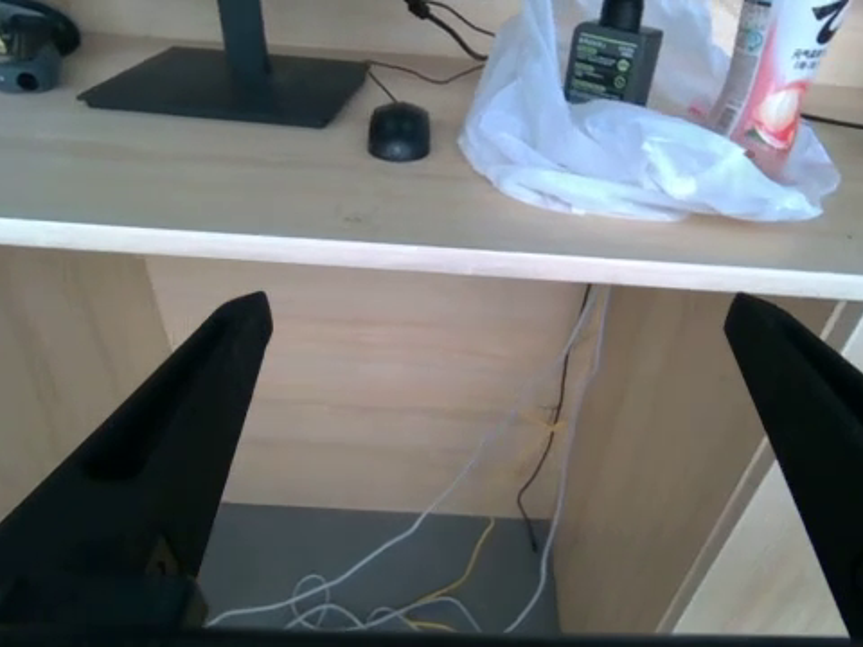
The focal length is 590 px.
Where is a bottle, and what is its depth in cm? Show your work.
Pixel: (766, 72)
Edge pixels: (734, 57), (808, 87)
Size in the image = sqrt((808 - 734)^2 + (87 - 57)^2) = 80 px
Real size ≈ 5.5 cm
Depth = focal length * real size / size in the image = 590 * 5.5 / 80 = 40.6 cm
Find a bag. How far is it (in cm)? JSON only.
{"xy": [610, 159], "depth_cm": 39.3}
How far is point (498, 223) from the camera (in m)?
0.397
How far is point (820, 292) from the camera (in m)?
0.376
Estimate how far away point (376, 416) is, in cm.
112.2
